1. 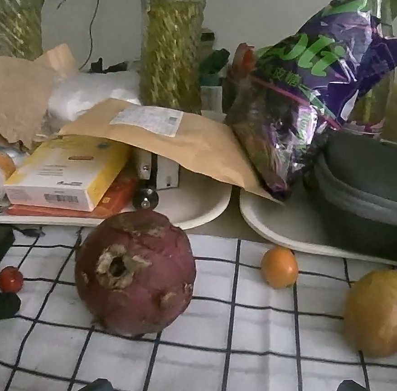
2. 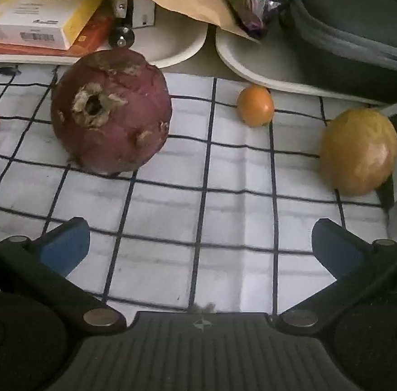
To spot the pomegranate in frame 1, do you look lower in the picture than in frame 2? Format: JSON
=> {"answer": "yes"}
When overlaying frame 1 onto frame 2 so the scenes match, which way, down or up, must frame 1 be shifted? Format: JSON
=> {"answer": "up"}
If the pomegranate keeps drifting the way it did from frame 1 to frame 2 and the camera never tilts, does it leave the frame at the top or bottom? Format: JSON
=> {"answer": "top"}
